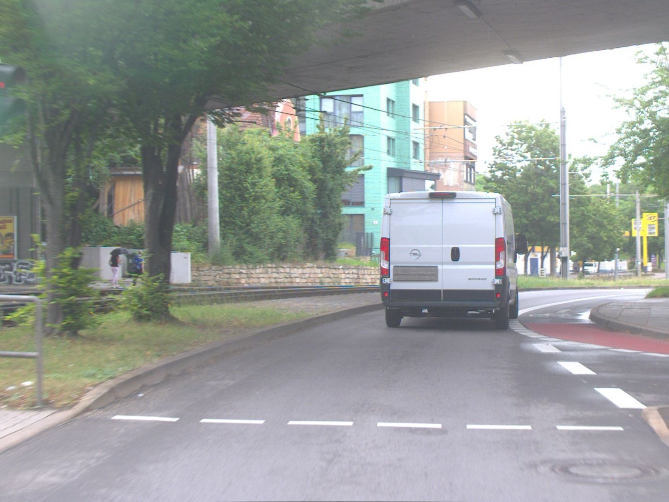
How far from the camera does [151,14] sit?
14.5m

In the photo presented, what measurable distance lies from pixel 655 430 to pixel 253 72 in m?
7.78

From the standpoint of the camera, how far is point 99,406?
39.1 ft

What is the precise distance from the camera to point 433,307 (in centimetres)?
2220

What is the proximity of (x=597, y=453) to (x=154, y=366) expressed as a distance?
18.6 ft

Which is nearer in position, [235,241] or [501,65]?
[501,65]

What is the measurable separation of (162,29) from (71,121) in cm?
157

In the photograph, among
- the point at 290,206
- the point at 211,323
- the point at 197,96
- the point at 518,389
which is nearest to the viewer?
the point at 518,389

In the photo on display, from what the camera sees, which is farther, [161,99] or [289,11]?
[161,99]

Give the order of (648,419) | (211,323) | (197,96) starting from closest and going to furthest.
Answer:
(648,419) → (197,96) → (211,323)

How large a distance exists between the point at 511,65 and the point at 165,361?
2509 centimetres

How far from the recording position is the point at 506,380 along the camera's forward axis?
1508cm

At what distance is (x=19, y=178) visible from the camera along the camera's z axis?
5974 cm

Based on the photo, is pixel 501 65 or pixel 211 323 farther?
pixel 501 65

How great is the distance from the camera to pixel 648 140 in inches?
1860

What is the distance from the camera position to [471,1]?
2964 centimetres

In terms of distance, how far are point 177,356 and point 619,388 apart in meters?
4.74

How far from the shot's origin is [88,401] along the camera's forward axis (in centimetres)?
1202

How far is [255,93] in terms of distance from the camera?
18.0 meters

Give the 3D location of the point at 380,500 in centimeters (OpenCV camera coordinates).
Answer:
(26, 142, 821)

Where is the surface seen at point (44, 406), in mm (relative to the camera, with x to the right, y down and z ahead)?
(-2326, 1241, 11496)

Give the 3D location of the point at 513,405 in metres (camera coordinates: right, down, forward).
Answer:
(1.60, 1.37, 12.81)

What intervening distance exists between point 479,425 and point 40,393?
364cm
